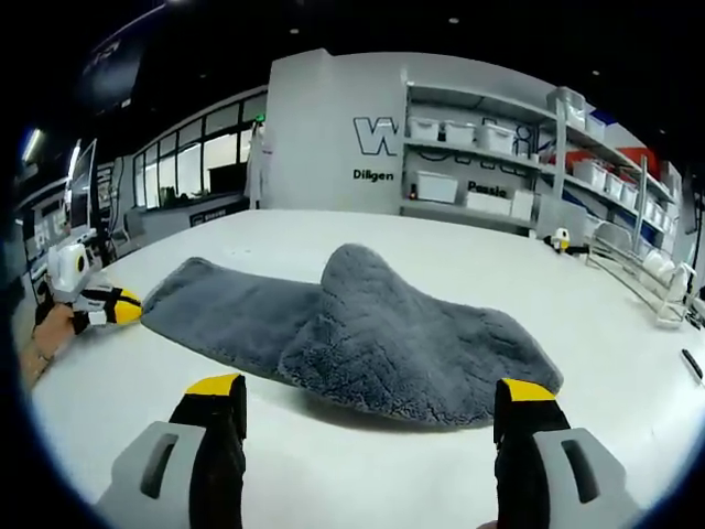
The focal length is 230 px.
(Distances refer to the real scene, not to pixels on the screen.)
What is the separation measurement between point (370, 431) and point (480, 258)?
0.491 metres

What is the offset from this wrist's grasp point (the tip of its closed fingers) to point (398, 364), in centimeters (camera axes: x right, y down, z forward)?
(1.3, 1.1, 3.6)

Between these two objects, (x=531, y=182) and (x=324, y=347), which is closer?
(x=324, y=347)

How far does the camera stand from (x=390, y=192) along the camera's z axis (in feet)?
8.079

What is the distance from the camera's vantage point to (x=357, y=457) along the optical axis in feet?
0.402

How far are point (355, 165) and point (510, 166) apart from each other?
1.771 metres

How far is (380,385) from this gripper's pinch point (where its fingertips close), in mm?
31

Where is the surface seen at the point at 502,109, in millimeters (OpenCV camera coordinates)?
(1364, -1645, 1580)

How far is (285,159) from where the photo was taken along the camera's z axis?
2.413 m

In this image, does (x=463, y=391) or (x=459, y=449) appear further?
(x=463, y=391)

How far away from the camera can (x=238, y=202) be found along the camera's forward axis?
7.612ft

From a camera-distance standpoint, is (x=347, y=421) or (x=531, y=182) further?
(x=531, y=182)

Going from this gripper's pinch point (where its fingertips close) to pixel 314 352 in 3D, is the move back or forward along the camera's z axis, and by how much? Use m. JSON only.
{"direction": "forward", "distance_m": 0.031}

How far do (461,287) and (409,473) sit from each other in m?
0.308

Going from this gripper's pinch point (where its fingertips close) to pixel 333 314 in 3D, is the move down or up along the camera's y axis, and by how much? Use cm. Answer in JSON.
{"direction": "up", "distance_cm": 2.4}

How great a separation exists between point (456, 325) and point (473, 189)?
2471mm

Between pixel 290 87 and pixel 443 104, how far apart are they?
1788 mm

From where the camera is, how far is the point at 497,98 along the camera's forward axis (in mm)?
1358

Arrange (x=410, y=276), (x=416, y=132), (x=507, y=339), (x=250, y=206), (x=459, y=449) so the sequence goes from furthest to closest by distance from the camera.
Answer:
(x=250, y=206) → (x=416, y=132) → (x=410, y=276) → (x=507, y=339) → (x=459, y=449)

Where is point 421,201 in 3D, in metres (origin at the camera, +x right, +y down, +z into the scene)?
(0.506, -0.670, 2.009)

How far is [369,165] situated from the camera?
2.401 meters

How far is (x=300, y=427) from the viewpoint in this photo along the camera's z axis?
142 millimetres

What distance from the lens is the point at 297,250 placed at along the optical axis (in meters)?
0.502

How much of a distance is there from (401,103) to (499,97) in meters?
1.090

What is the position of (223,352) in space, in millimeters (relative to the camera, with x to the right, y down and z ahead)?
(-142, 77, 192)

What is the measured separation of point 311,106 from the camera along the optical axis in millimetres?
2139

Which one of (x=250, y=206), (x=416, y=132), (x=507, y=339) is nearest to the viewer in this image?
(x=507, y=339)
